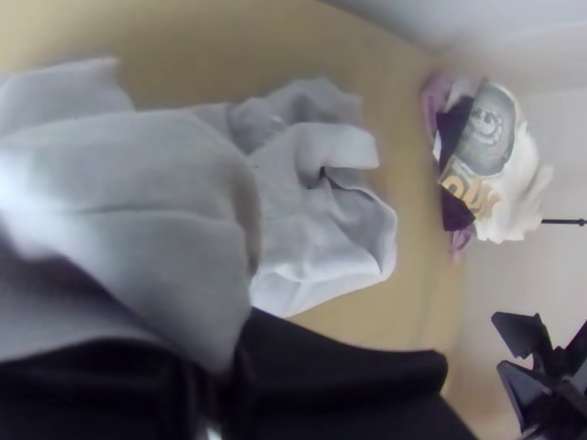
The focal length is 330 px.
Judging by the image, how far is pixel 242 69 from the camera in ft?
0.862

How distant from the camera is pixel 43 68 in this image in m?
0.155

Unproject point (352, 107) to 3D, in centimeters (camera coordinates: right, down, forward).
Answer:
(6.0, -10.4, 30.0)

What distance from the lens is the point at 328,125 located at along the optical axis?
24.1 cm

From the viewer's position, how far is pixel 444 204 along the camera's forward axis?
1.711 feet

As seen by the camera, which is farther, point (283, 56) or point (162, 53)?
point (283, 56)

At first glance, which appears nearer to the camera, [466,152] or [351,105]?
[351,105]

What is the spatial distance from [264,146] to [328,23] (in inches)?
9.30

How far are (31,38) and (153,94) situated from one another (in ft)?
0.331

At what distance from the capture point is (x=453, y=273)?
0.587 metres

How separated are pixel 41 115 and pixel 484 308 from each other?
992mm

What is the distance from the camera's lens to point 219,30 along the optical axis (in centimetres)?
24.7

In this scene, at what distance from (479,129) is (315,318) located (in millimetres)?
366

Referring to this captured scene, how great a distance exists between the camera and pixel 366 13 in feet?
1.845

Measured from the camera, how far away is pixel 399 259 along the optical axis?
0.430m

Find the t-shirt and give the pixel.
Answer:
(93, 201)

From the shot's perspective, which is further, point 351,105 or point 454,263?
point 454,263

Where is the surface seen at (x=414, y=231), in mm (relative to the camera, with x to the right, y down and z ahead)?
(177, 16, 461)
